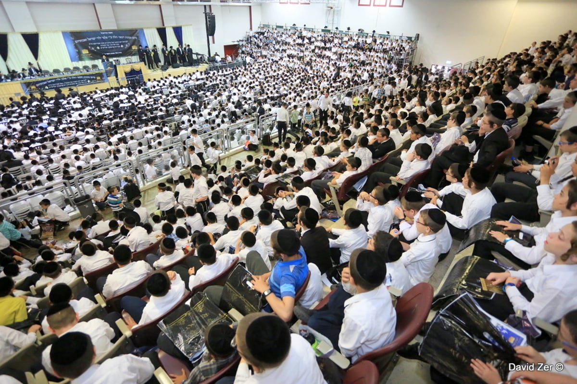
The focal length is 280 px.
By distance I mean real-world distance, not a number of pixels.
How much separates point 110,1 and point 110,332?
23972 millimetres

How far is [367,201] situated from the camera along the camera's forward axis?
3.64 meters

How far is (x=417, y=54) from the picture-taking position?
18969 mm

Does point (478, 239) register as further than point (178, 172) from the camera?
No

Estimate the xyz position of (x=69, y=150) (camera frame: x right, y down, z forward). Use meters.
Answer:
(-7.11, -1.34, 9.06)

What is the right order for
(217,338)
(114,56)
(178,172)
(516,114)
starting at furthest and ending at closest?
(114,56) → (178,172) → (516,114) → (217,338)

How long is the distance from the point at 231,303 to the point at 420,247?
1.69m

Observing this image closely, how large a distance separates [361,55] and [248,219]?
66.1 feet

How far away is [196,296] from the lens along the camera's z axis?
94.0 inches

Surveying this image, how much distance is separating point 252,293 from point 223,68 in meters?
25.5

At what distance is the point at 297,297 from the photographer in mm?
2145

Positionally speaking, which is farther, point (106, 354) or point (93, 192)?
point (93, 192)

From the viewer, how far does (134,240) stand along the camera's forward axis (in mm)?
4062

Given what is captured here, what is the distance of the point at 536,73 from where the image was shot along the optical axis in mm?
5926

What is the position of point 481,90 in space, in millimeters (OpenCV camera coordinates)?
(5087, -2699, 7359)

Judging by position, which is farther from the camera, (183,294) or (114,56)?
(114,56)

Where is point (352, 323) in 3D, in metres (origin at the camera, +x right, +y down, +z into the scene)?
(0.39, 0.79, 1.67)

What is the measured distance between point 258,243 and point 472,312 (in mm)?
2019

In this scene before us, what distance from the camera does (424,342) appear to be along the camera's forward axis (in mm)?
1767

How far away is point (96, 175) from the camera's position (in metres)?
6.74

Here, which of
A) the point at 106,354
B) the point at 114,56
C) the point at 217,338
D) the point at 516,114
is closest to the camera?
the point at 217,338

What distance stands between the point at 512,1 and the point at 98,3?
84.0 ft

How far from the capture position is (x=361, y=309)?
1688 mm
